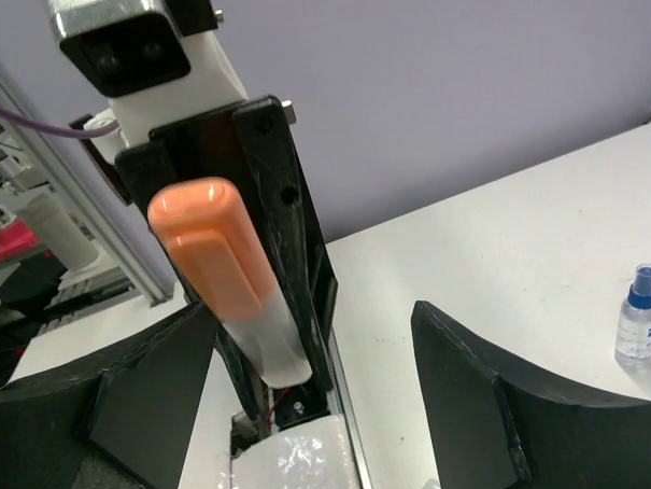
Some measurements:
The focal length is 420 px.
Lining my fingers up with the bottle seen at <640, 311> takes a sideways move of 11.6 inches right.
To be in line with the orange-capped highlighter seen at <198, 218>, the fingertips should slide 1.1 inches left.
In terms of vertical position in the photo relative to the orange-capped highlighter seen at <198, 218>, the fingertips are further down.
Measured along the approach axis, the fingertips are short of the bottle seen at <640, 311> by 5.2 inches.
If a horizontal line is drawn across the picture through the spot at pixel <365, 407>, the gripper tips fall above it.
